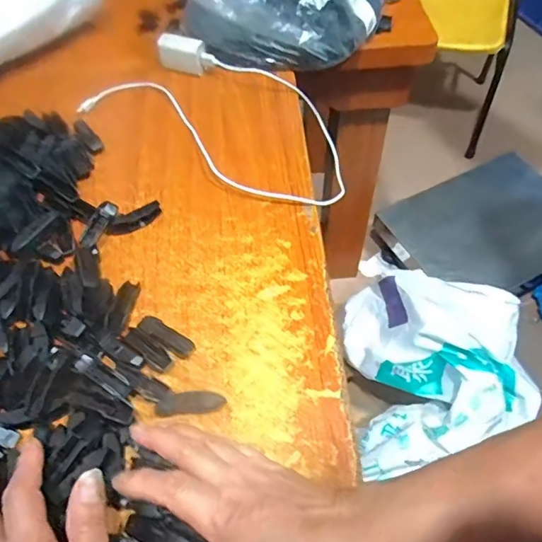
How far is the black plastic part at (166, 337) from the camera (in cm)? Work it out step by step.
Endpoints: (141, 319), (192, 353)
Real span: about 5.0 cm
Apparent span = sqrt((192 - 141)^2 + (353 - 319)^2) = 61 px
Focal length: about 500 px
Distance from the camera = focal length * real span / apparent span = 500 * 5.0 / 61 = 41.0 cm
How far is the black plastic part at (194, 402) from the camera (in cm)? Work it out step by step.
Endpoints: (155, 406), (226, 400)
Real span: about 5.5 cm
Apparent span = sqrt((226 - 155)^2 + (406 - 400)^2) = 71 px
Distance from the camera = focal length * real span / apparent span = 500 * 5.5 / 71 = 38.7 cm
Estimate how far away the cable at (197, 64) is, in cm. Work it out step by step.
Endpoints: (114, 86), (342, 197)
Real span: about 29.5 cm
Apparent span = sqrt((342 - 114)^2 + (197 - 86)^2) = 254 px
Distance from the camera = focal length * real span / apparent span = 500 * 29.5 / 254 = 58.1 cm
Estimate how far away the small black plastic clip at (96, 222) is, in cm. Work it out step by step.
Endpoints: (112, 203), (82, 247)
Real span: about 5.1 cm
Apparent span = sqrt((112 - 82)^2 + (247 - 203)^2) = 53 px
Distance from the camera = focal length * real span / apparent span = 500 * 5.1 / 53 = 48.1 cm
